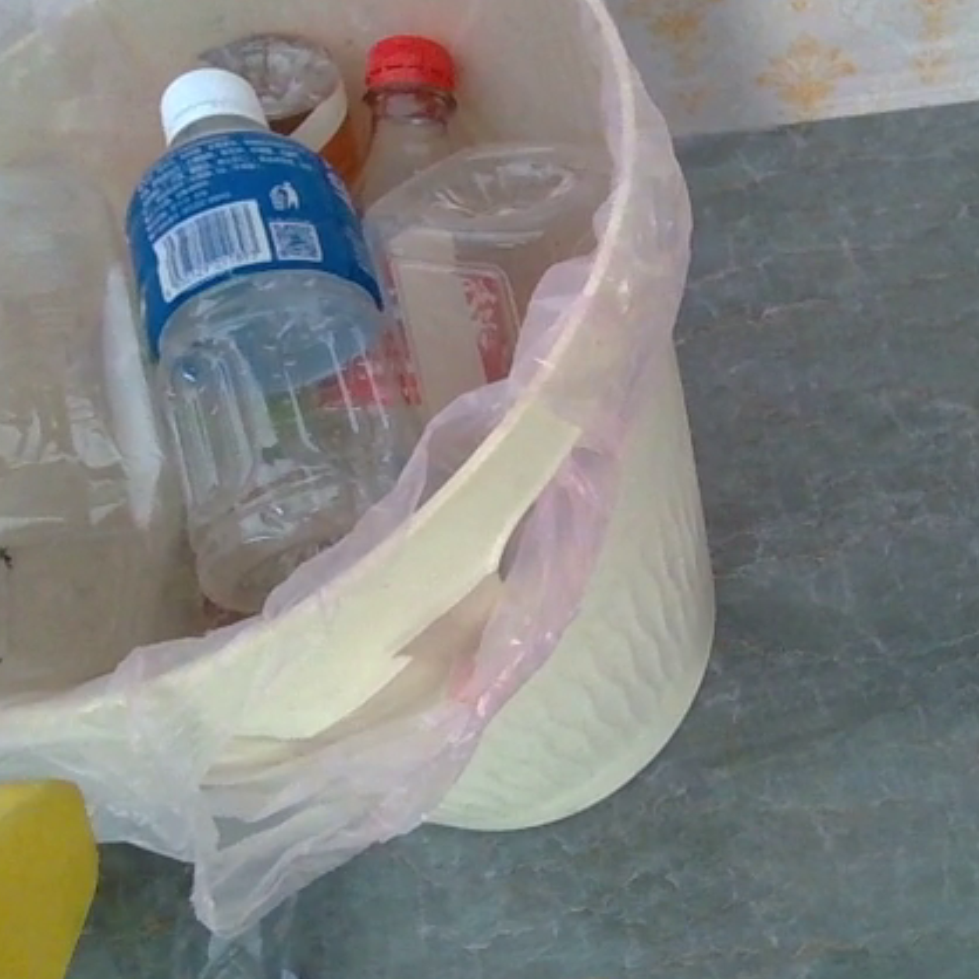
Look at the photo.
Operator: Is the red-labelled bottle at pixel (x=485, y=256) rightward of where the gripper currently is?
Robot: Nope.
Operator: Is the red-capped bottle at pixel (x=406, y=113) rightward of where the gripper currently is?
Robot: Nope.
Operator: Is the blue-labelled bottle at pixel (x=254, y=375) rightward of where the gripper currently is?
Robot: Nope.
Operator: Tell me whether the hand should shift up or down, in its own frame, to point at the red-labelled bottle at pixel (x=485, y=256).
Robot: Up.
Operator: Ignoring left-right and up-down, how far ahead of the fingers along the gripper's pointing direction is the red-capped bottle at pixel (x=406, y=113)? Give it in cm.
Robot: 26.2 cm.
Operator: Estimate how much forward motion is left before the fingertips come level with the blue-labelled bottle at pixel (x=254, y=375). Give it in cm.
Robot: 14.0 cm.
